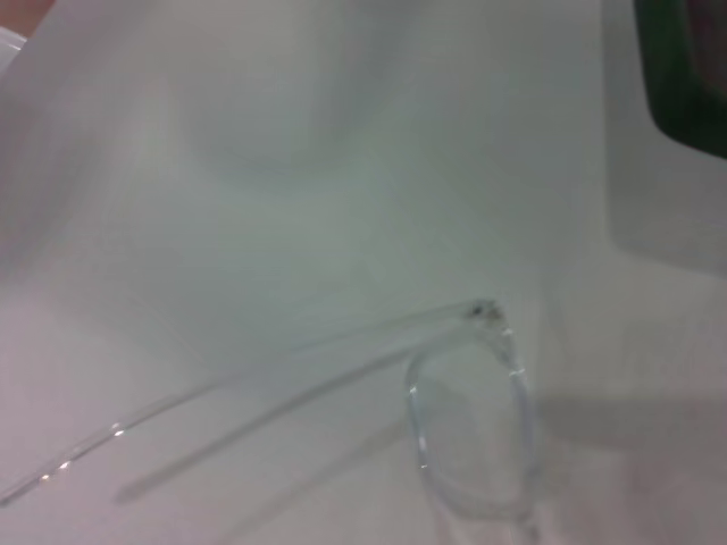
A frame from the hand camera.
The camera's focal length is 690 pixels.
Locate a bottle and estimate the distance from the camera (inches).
I can't spot any bottle.

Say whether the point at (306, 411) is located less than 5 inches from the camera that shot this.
no

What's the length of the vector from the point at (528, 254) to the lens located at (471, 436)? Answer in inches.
2.9 inches

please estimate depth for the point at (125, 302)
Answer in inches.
9.8 inches

